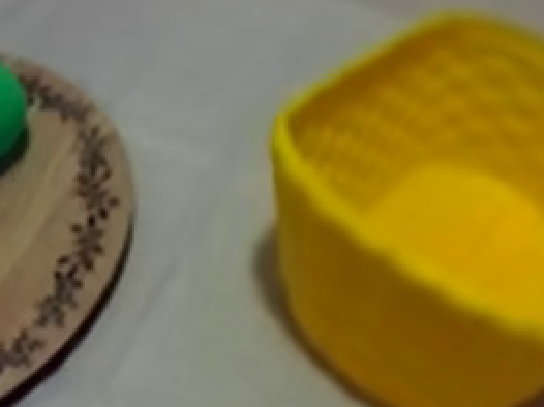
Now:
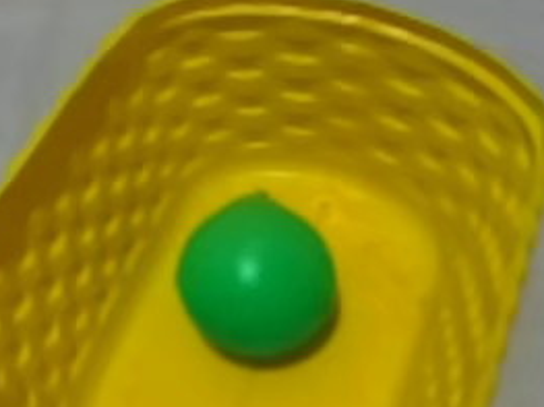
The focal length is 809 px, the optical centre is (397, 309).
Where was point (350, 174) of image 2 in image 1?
[530, 196]
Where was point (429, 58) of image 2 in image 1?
out of view
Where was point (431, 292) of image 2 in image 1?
out of view
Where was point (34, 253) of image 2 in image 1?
[331, 131]
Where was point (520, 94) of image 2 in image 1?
out of view
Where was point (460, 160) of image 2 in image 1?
out of view
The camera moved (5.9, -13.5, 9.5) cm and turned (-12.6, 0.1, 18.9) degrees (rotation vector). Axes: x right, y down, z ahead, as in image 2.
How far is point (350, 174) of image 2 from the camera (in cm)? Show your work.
Same point in image 1: (530, 196)
Lens distortion: small
Corrected for the turn = (530, 196) rotated by (12.6, -0.1, -18.9) degrees = (460, -31)
Parallax in y = -31 − 174 = -205 px
Pixels from centre = -31 − 309 = -340 px
Depth = (focal length × move down − pixels from centre × move ahead) / parallax = (809 × (-13.5) − (-340) × 9.5) / (-205) = (-10921.5 − (-3230)) / (-205) = -7691.5 / (-205) = 37.5 cm
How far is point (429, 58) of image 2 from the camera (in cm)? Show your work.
Same point in image 1: out of view, so can't triangulate
Depth by eye ≈ 30.3 cm
